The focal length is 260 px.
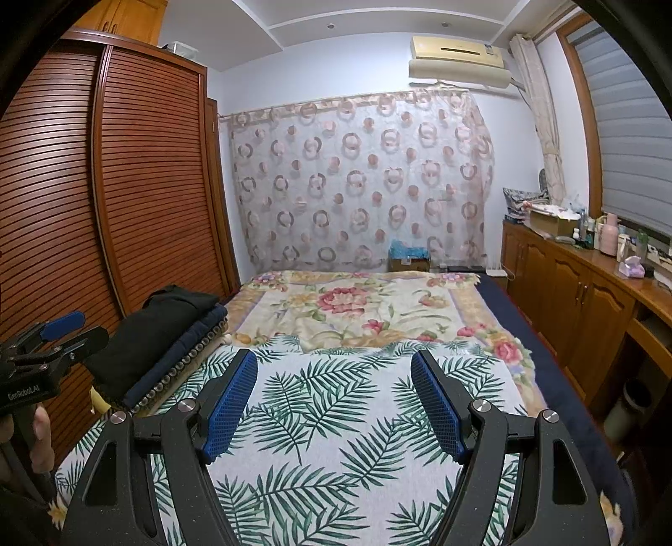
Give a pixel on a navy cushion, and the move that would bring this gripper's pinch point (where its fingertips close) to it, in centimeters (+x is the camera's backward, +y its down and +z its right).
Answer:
(176, 357), offset (-23.1, 8.0, -26.0)

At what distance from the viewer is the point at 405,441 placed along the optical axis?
277mm

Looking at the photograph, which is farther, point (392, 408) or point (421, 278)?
point (421, 278)

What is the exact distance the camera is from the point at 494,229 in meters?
1.942

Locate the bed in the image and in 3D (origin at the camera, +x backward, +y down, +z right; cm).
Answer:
(357, 420), at (-32.1, 18.2, 3.2)

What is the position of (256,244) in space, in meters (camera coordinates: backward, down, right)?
(-2.324, -0.396, -0.719)

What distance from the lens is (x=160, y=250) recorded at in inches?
36.14

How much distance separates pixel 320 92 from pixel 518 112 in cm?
176.8

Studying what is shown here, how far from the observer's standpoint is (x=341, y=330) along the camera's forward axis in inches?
40.80

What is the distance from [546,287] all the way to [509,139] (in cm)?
132.4

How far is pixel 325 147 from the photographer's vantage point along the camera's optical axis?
75.93 inches

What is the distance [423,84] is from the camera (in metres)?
1.574

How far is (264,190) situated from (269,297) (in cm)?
122.2

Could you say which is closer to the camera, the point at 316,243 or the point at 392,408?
the point at 392,408

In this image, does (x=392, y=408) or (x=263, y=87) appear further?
(x=263, y=87)

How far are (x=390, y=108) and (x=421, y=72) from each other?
435 mm

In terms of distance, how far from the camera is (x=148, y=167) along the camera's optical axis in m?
0.785

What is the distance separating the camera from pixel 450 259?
2105mm

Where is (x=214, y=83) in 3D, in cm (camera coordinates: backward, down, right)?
(-174.0, -197.2, -116.1)
